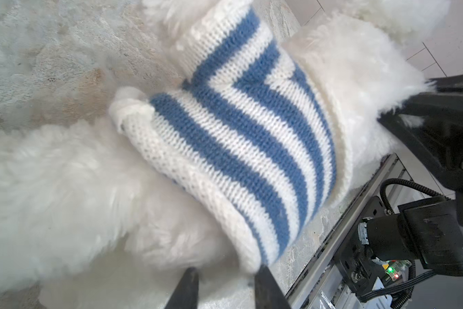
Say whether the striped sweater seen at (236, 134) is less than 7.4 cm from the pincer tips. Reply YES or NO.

YES

